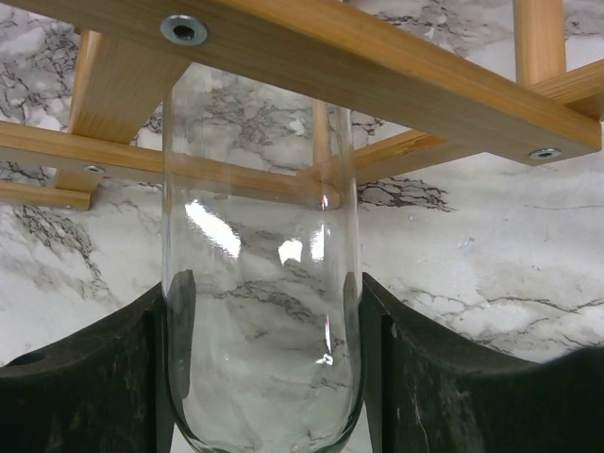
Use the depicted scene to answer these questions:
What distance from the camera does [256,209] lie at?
116 mm

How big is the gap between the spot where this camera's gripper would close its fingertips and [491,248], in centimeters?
11.2

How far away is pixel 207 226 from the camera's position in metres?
0.116

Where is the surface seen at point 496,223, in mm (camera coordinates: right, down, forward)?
(93, -2, 199)

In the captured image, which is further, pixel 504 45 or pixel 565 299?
pixel 504 45

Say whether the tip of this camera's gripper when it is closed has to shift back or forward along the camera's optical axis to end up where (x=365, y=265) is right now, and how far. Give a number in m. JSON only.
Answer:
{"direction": "forward", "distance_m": 0.060}

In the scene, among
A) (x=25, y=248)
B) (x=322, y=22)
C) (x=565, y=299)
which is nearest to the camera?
(x=322, y=22)

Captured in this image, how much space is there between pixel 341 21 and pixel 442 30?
0.174 m

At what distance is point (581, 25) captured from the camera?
0.673 feet

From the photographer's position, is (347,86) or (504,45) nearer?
(347,86)

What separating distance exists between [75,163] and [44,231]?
0.452ft

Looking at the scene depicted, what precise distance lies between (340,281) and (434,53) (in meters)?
0.065

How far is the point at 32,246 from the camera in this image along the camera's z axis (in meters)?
0.254

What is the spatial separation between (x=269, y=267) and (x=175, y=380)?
3.9 cm

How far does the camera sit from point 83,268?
24.3cm

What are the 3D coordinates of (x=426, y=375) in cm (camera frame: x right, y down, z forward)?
(2.0, 2.4, 6.6)

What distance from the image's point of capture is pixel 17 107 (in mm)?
274

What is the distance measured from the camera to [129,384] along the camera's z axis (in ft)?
0.270

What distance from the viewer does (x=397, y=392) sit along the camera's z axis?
83 mm

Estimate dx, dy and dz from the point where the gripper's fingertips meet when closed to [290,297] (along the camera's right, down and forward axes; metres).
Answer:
(0.007, 0.000, -0.034)

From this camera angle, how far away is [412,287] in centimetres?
20.3

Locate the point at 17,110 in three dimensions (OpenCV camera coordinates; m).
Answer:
(-0.196, -0.080, 0.273)

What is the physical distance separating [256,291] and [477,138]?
0.235 feet

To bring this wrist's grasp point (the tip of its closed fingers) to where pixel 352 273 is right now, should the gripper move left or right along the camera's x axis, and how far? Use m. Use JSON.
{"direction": "right", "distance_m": 0.025}

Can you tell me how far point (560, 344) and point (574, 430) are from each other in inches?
6.98

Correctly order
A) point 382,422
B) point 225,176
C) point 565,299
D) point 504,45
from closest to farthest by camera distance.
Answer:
point 382,422, point 225,176, point 565,299, point 504,45
